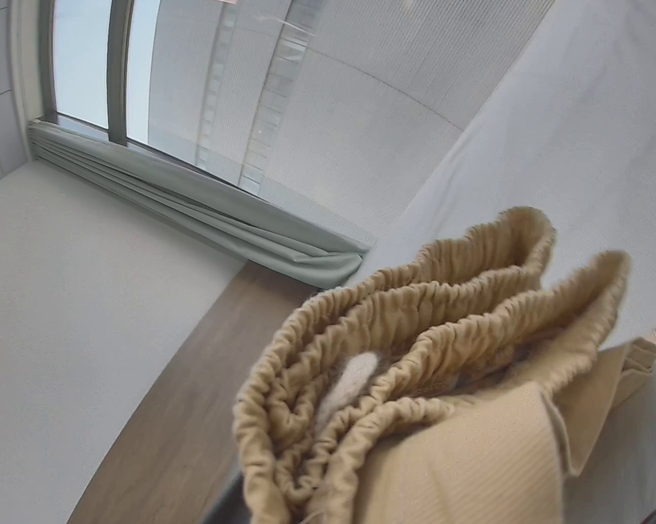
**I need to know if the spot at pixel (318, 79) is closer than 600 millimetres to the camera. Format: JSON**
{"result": false}

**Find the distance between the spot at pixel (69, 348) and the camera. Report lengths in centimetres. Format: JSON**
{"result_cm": 70.2}

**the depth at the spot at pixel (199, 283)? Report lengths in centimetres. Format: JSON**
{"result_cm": 115.7}

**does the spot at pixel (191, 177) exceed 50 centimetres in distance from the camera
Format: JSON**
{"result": true}

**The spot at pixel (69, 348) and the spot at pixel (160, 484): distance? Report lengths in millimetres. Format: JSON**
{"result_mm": 656}

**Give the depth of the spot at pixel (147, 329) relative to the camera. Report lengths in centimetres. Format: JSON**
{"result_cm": 90.6}

